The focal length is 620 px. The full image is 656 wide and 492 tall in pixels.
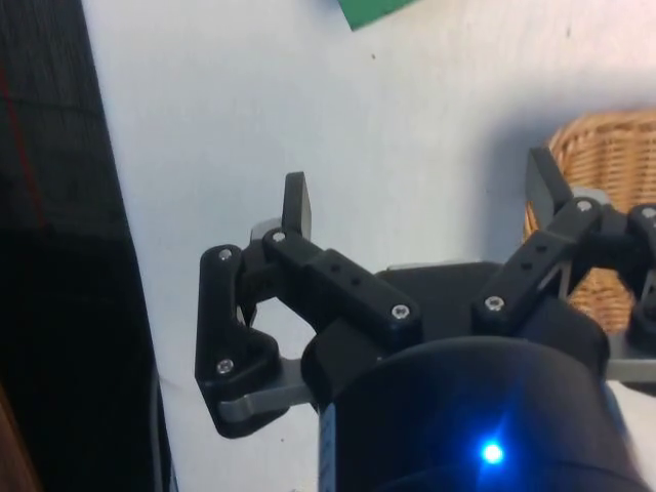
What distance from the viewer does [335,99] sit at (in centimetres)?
40.6

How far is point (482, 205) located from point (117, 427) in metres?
1.25

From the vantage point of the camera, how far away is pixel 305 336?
0.54m

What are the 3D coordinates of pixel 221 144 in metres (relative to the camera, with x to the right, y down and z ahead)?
(-0.075, -0.079, 0.434)

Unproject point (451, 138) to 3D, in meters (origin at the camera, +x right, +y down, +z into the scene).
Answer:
(0.080, -0.079, 0.414)

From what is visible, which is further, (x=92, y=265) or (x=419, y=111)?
(x=92, y=265)

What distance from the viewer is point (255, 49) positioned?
39.1 cm

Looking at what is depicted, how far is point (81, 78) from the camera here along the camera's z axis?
1.20 metres

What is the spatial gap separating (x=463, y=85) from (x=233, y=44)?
0.479 ft

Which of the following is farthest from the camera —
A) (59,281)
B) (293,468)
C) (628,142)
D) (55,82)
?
(59,281)

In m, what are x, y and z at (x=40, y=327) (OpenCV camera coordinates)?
(-0.650, 0.158, 1.410)

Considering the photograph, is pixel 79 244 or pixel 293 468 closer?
pixel 293 468

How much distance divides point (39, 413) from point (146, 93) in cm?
127.0

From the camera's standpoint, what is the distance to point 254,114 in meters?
0.42

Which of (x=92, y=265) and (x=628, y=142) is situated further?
(x=92, y=265)

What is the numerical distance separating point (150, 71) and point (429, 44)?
180mm

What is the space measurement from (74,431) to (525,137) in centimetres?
136.5

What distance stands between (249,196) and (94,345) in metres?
1.09

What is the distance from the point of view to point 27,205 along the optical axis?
1.42 metres

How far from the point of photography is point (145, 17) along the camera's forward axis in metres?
0.39

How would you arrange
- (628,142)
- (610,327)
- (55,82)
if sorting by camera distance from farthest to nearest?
(55,82) → (610,327) → (628,142)

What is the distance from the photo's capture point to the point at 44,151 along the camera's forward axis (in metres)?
1.32

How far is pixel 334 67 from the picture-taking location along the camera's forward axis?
1.288 ft
